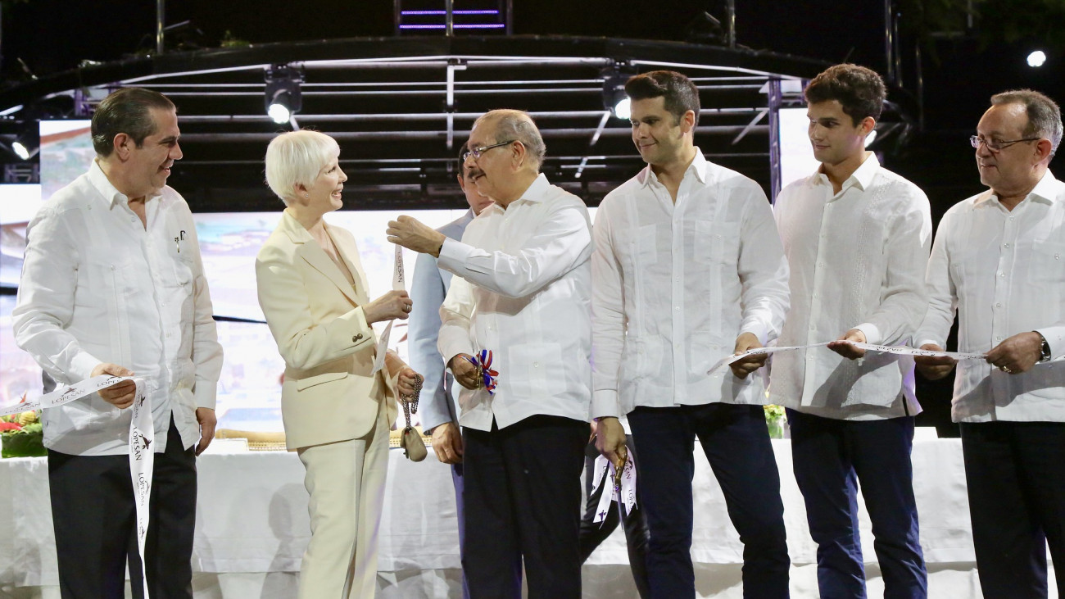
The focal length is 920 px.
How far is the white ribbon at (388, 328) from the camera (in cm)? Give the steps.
Edges: (401, 247), (380, 370)
Physical size ≈ 36.5 cm
Size in pixels = sqrt((401 - 380)^2 + (370 - 247)^2) = 125 px
Distance from the camera = focal length * physical size / size in pixels = 920 * 36.5 / 125 = 268.6 cm
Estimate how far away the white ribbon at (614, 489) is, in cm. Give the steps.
Edges: (600, 454), (600, 522)
Physical size ≈ 20.5 cm
Size in pixels = 522 - 454 = 68 px
Distance from the camera = focal length * physical size / size in pixels = 920 * 20.5 / 68 = 277.4 cm
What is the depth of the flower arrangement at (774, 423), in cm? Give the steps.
Edges: (773, 404), (779, 438)
Physical size ≈ 14.3 cm
Size in pixels = sqrt((779 - 773)^2 + (438 - 404)^2) = 35 px
Distance from the camera = focal length * physical size / size in pixels = 920 * 14.3 / 35 = 375.9 cm
